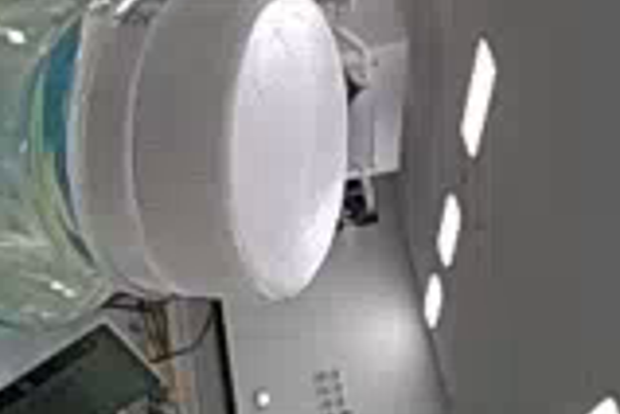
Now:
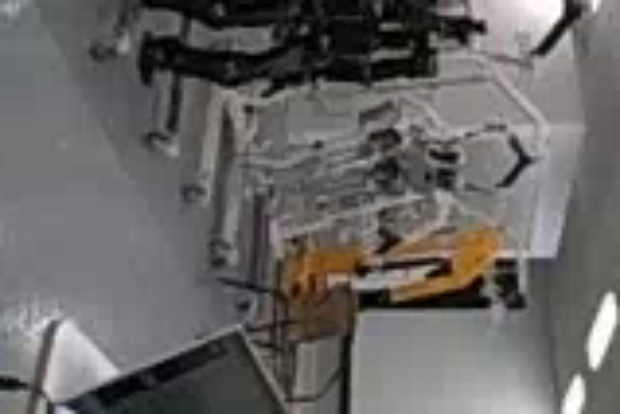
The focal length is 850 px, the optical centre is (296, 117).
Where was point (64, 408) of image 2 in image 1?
out of view
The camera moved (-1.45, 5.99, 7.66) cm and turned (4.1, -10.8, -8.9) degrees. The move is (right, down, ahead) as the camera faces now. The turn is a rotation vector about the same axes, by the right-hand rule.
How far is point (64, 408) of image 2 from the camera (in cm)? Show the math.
Match in image 1: out of view, so can't triangulate
Estimated depth ≈ 100.4 cm
